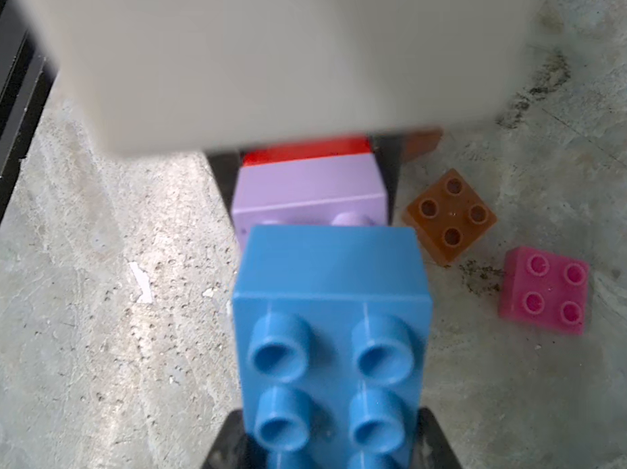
open gripper how much for the small pink square brick at (546, 281), in cm? Tell me briefly.
3.5 cm or so.

How far away does the small pink square brick at (546, 281) sit from the point where this was shot, in cm? Answer in a sentence.
It's about 20.3 cm away.

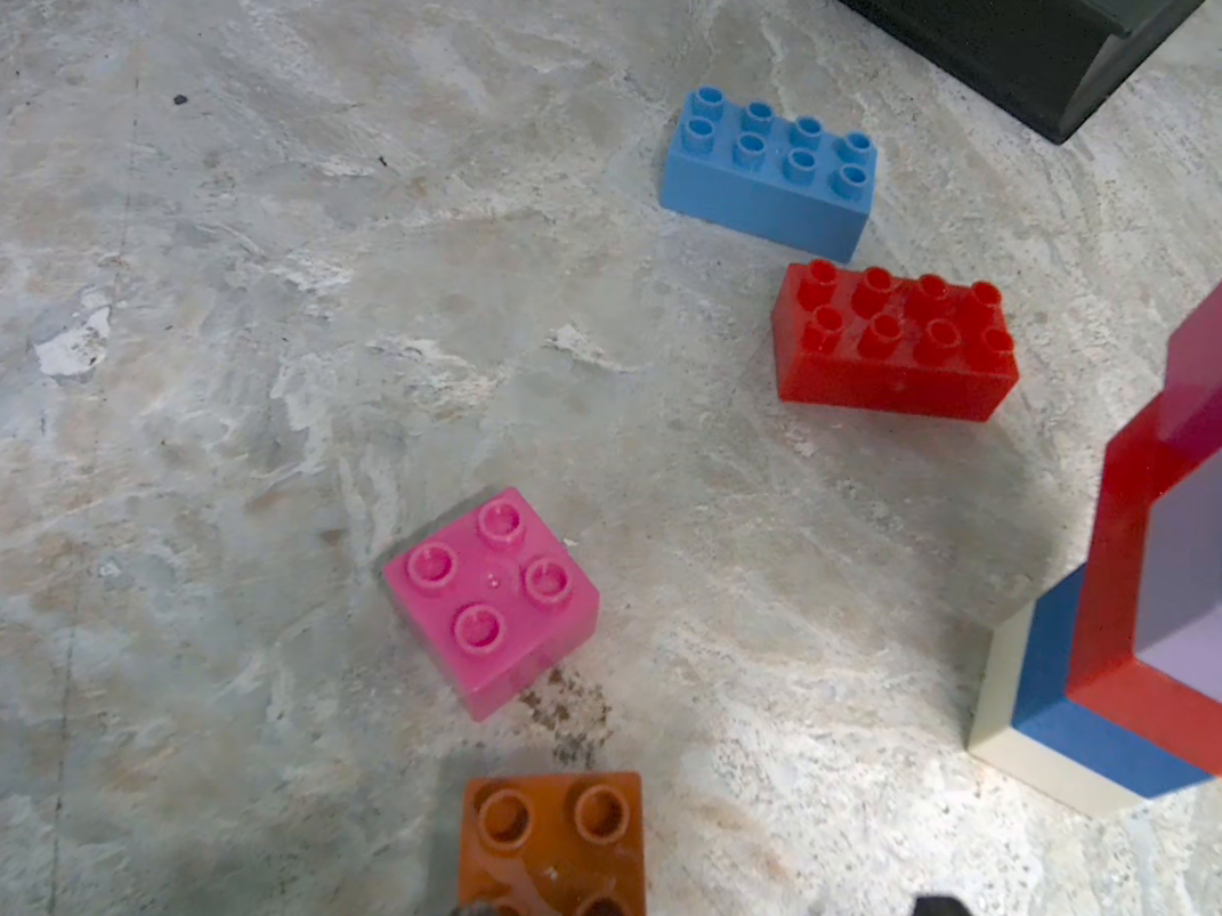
open gripper how much for the small blue square brick at (757, 173), in cm? Tell me briefly.
3.5 cm or so.

How far away does the orange square brick at (551, 843) sit from the point where this was shot, in cm? Answer in a sentence.
It's about 13.2 cm away.

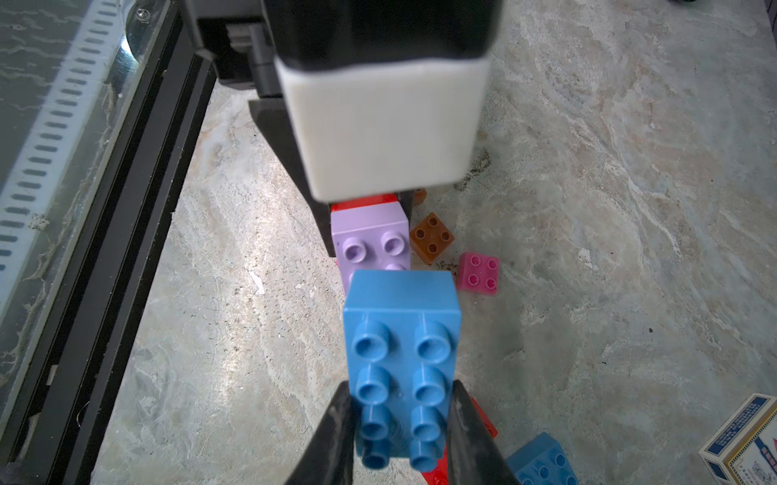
open gripper how much for the small pink brick at (478, 266), in cm? Tell me briefly.
3.5 cm or so.

How far away does the orange brick at (433, 238) sit from the point where this was shot, in cm? Answer in a sentence.
It's about 24.6 cm away.

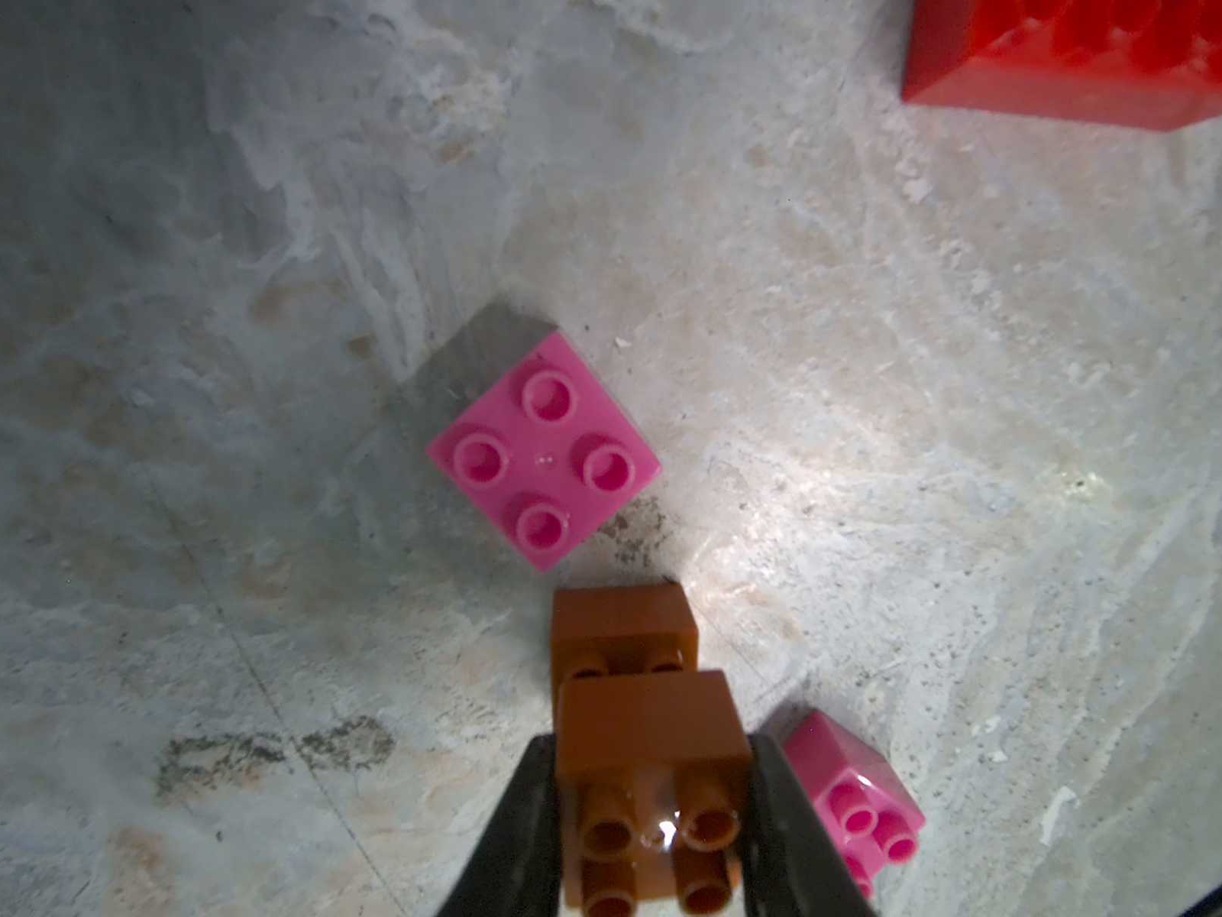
open gripper how much for the pink square brick at (543, 453), in cm? Tell me briefly.
3.1 cm or so.

How far away does the pink square brick at (543, 453) sit from the point where this was shot, in cm? Answer in a sentence.
It's about 9.5 cm away.

